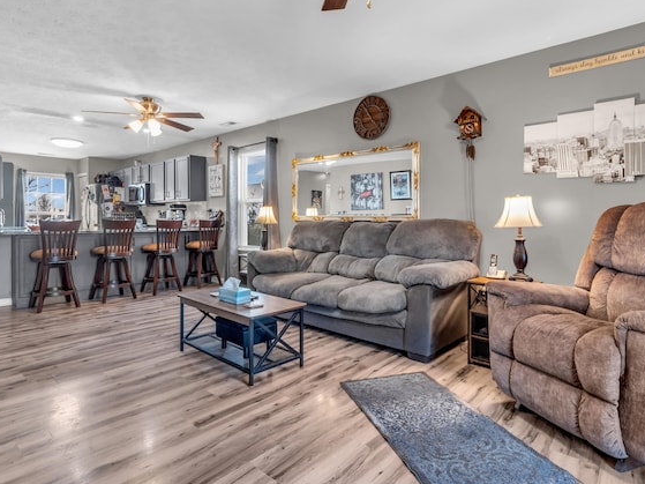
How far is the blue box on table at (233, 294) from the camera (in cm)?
272.7
